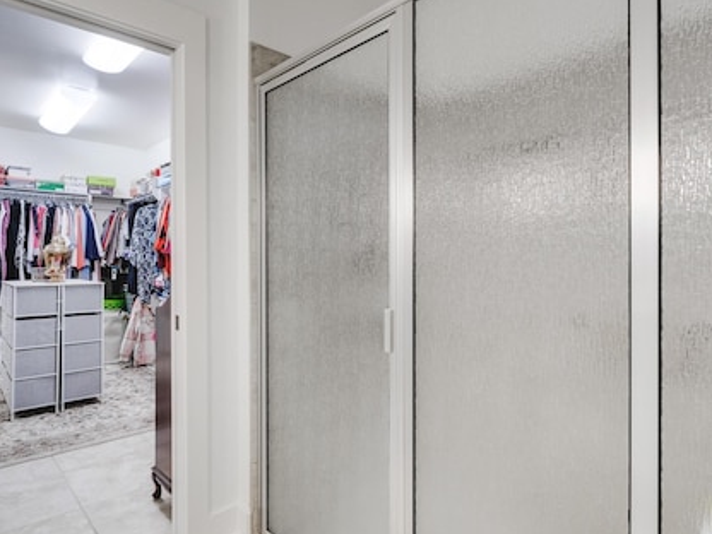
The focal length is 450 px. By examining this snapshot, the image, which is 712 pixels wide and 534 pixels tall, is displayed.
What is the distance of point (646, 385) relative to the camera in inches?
34.6

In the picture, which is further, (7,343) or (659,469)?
(7,343)

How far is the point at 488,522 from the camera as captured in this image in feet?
3.66

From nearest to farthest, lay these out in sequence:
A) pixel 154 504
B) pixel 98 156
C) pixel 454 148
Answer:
pixel 454 148 → pixel 154 504 → pixel 98 156

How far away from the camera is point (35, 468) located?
8.53 feet

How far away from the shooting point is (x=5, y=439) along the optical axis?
3.00m

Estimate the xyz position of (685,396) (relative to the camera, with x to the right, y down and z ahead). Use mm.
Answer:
(612, 240, 844)

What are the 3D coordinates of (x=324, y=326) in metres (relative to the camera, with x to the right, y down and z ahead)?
(-0.11, 0.21, 1.63)

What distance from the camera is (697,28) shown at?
835 millimetres

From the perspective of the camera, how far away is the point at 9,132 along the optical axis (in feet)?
16.6

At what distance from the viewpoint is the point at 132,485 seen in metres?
2.43

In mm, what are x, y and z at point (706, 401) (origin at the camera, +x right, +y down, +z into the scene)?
(632, 243, 821)

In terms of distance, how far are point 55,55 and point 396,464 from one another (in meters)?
3.64

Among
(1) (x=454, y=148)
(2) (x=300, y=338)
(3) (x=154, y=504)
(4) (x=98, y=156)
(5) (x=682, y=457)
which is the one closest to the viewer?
(5) (x=682, y=457)

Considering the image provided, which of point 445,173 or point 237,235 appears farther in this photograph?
point 237,235

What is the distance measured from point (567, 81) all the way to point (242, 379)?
1.62 meters

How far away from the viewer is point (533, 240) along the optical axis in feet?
3.45

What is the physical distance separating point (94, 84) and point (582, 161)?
4095 millimetres

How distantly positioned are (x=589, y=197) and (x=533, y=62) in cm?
35

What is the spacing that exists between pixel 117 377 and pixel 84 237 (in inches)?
65.6

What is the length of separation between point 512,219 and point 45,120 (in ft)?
16.9

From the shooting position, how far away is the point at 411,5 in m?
1.32

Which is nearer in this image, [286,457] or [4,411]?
[286,457]
